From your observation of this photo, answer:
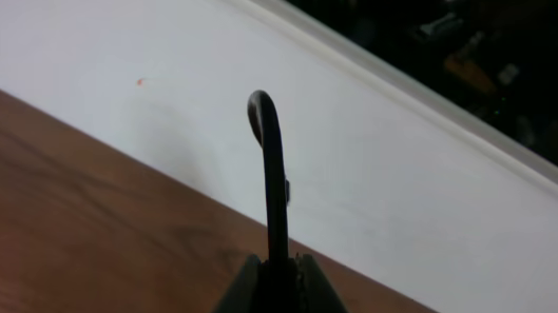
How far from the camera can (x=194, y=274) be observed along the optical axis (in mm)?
553

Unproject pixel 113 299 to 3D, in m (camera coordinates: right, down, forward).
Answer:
(-0.230, 0.199, 0.475)

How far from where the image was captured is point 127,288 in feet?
1.62

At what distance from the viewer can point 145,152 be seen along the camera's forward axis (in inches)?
25.00

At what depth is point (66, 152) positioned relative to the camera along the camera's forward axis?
594 millimetres

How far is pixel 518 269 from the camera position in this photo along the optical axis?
61.7cm

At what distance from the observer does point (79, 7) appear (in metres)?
0.49

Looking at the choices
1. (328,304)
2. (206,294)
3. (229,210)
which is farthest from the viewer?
(229,210)

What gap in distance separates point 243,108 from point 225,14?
140mm

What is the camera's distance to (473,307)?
2.320 ft

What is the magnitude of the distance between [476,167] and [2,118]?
30.57 inches

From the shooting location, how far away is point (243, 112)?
538mm

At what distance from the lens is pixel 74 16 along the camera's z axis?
1.642 feet

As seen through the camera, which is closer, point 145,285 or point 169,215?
point 145,285

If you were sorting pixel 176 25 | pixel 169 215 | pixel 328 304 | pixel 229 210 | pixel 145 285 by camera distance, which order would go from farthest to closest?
1. pixel 229 210
2. pixel 169 215
3. pixel 145 285
4. pixel 176 25
5. pixel 328 304

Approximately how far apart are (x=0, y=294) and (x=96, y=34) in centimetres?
37.2

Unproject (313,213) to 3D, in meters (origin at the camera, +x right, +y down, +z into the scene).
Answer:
(0.064, 0.105, 0.637)

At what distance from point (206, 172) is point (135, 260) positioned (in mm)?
189

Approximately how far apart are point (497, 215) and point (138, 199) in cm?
60.3

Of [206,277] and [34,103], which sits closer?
[206,277]

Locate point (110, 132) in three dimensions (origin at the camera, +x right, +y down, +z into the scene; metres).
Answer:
(-0.308, -0.044, 0.623)

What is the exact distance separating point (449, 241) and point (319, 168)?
0.28 m

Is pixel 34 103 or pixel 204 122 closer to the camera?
pixel 204 122
